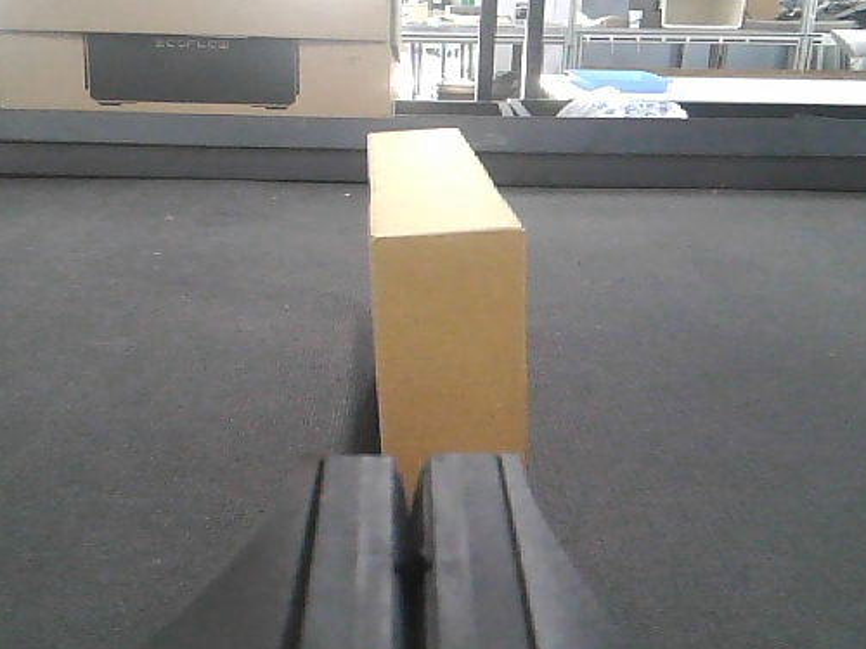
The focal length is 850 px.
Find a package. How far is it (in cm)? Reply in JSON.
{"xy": [447, 296], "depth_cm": 30.1}
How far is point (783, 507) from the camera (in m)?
0.403
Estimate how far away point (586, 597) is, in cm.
8.5
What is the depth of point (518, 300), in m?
0.303
